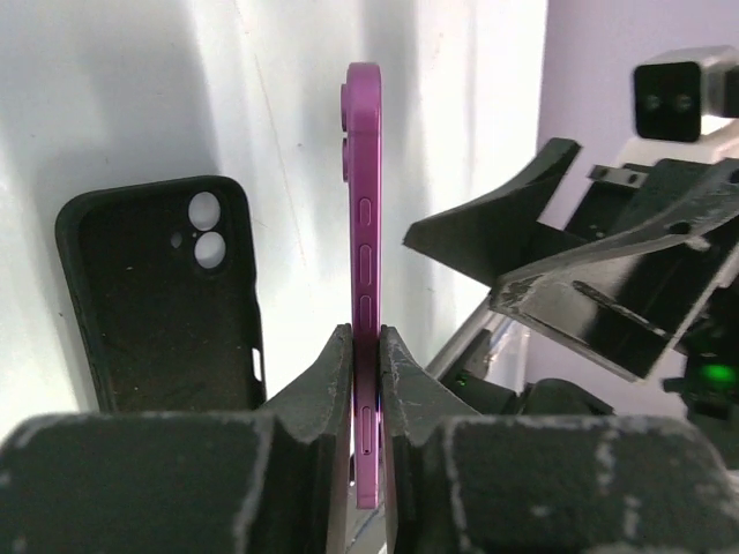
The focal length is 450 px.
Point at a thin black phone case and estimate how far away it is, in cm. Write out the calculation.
Position in the image: (170, 326)
Edge pixels: (76, 311), (256, 289)
Size in pixels = sqrt((256 - 76)**2 + (311 - 289)**2) = 181 px
True size ~ 7.7 cm
Distance from the camera = focal length * true size / size in pixels = 450 * 7.7 / 181 = 19.1 cm
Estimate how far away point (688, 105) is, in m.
0.228
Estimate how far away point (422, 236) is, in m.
0.238
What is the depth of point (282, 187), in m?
0.227
